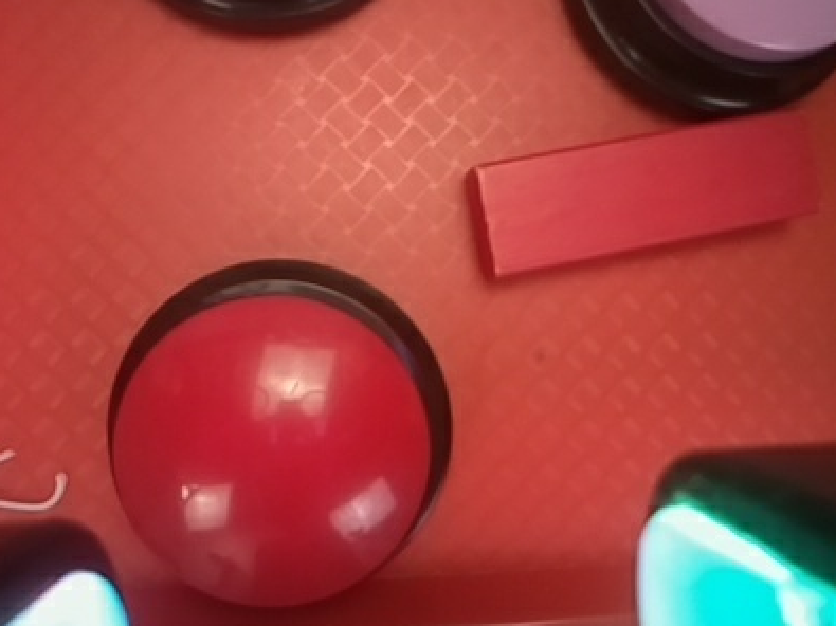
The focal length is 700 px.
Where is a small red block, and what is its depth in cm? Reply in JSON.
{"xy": [612, 197], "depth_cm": 17.8}
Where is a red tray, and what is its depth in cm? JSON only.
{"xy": [7, 153], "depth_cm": 18.5}
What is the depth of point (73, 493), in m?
0.185
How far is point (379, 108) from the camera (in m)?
0.190
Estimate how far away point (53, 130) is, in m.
0.185
